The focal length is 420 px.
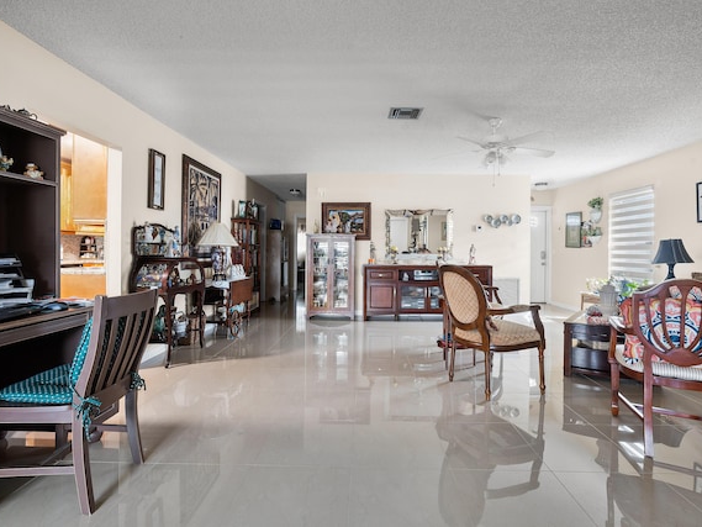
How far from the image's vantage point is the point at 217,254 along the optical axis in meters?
5.50

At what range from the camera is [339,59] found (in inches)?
112

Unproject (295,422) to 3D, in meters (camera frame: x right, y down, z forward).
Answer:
(-0.34, 0.97, 2.56)

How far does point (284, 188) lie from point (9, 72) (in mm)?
6062

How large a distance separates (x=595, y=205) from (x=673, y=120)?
2.97 metres

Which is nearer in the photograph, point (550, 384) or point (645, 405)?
point (645, 405)

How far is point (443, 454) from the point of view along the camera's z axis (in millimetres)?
2149

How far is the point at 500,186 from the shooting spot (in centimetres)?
696

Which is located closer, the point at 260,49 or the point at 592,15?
the point at 592,15

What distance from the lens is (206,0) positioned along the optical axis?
2.21m

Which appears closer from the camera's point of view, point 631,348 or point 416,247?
point 631,348

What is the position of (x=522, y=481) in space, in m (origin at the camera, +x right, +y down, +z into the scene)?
(0.78, 0.99, 1.89)

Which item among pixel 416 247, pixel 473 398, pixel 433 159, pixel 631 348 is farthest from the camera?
pixel 416 247

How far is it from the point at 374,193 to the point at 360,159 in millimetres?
1122

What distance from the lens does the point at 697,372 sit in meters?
2.12

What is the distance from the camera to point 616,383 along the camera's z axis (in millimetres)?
2667

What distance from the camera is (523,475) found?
1.95 metres

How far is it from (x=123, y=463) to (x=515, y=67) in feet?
11.1

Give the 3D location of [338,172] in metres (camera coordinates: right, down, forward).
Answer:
(-0.20, -1.49, 6.89)

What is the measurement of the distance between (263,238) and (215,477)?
6667 mm

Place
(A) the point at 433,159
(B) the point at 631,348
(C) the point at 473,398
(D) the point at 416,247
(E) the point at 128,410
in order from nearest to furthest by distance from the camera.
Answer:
(E) the point at 128,410, (B) the point at 631,348, (C) the point at 473,398, (A) the point at 433,159, (D) the point at 416,247

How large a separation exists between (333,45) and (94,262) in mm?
3363

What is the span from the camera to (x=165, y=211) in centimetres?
452
